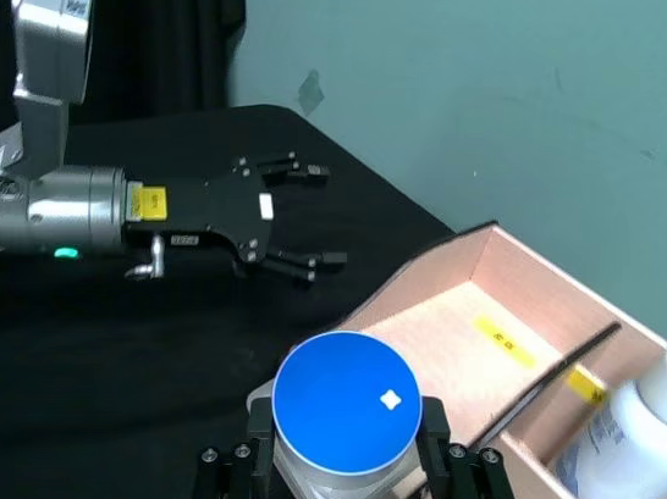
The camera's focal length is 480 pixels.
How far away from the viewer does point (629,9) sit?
Looks like 39.9 cm.
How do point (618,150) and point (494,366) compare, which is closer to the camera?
Point (494,366), it seems.
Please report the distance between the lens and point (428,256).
32.9 cm, roughly.
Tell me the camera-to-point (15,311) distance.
It's about 40.1 cm away.
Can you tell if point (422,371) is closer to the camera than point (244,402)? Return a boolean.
True
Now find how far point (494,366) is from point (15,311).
That's roughly 38.9 cm.
